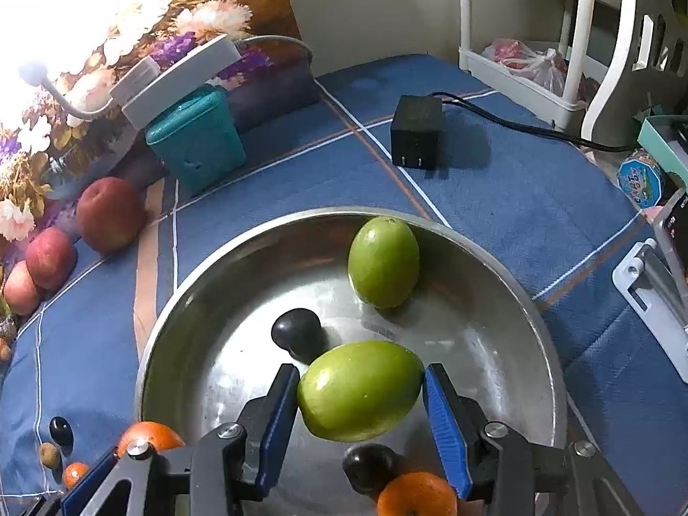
In this picture, how far from the camera is the green fruit located at (358, 388)? Measure in cm. Answer: 10.5 centimetres, roughly.
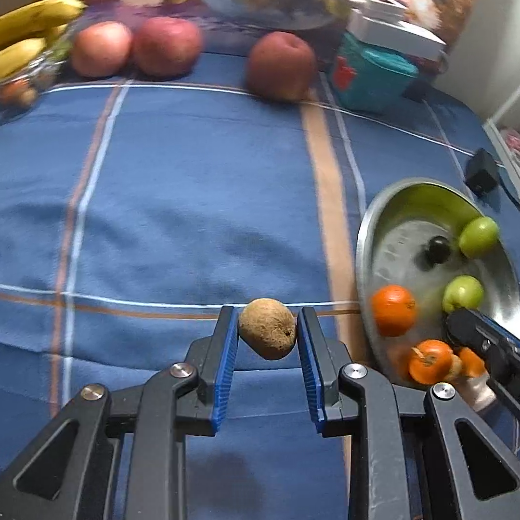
In this picture, how far from the camera is the blue cloth located at (65, 243)? Measure in cm. Answer: 18.5 centimetres, roughly.
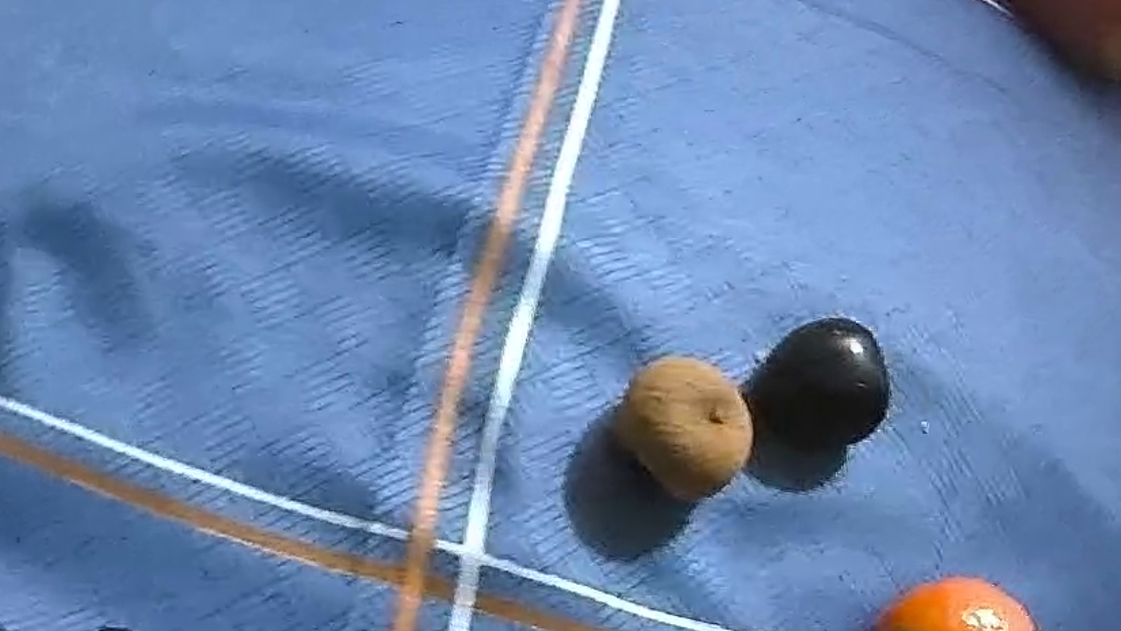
In this picture, how far from the camera is the orange located at (973, 626)? Measure in cm. Answer: 13.4 centimetres, roughly.
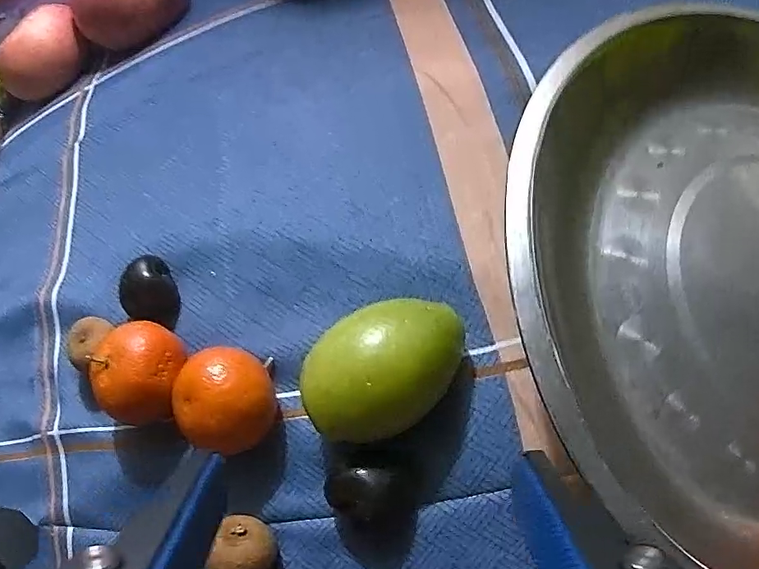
In this picture, how far from the camera is the steel bowl located at (711, 287)? Measure in cm. Answer: 15.2 centimetres, roughly.
